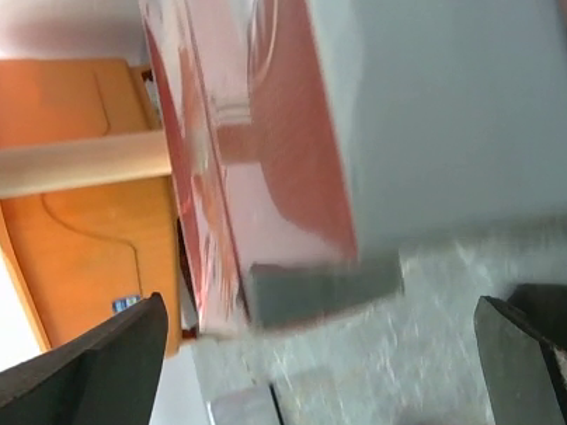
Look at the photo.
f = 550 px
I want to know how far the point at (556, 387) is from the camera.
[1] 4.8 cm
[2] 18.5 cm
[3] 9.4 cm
3
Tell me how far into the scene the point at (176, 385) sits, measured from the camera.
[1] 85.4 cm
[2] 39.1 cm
1
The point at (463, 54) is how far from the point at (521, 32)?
1.0 cm
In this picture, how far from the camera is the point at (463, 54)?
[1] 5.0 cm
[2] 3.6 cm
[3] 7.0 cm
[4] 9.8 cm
3
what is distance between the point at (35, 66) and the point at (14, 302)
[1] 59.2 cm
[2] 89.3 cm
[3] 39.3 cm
3
